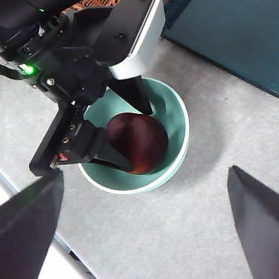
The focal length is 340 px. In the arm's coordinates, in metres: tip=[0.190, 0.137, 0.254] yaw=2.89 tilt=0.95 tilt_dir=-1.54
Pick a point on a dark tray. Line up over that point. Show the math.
Dark tray: at (276, 28)
Going straight down, the gripper lands at: (234, 251)
Offset right in the picture ≈ 0.075 m
Offset up in the picture ≈ 0.229 m
Picture right, in the arm's axes = (cos(yaw), sin(yaw)) = (cos(2.89), sin(2.89)) = (-0.969, 0.249)
Picture up, in the arm's axes = (-sin(yaw), cos(yaw)) = (-0.249, -0.969)
Move = offset right · picture right + offset up · picture up = 0.075 · (-0.969, 0.249) + 0.229 · (-0.249, -0.969) = (-0.130, -0.203) m
Target = tip + move = (0.190, 0.137) + (-0.130, -0.203) = (0.060, -0.066) m
Length of the move = √((-0.130)² + (-0.203)²) = 0.241 m
Lined up before the move (within 0.02 m)? 0.241 ≥ 0.02, so no
